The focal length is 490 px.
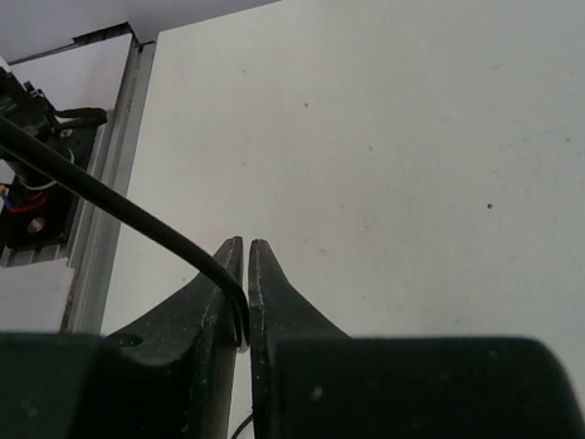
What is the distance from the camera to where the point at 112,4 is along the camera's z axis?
2.394 ft

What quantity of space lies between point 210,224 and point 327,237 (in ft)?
0.386

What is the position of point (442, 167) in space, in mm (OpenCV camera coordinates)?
(138, -48, 461)

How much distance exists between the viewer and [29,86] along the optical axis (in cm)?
47.0

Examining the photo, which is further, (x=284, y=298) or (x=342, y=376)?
(x=284, y=298)

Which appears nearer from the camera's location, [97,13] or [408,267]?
[408,267]

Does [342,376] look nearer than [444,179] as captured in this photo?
Yes

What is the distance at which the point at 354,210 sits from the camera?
0.452m

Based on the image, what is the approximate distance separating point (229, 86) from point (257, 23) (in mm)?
140

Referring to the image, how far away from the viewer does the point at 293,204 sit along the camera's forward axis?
47.2 centimetres

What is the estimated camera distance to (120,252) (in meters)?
0.480

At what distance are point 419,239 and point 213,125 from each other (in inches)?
11.09

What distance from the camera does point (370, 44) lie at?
601 millimetres

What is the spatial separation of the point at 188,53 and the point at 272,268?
63.5 cm

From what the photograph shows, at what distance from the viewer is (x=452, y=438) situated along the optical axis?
3.3 centimetres

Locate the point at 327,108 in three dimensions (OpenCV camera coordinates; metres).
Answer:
(0.039, -0.123, 0.545)

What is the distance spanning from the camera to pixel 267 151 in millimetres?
524
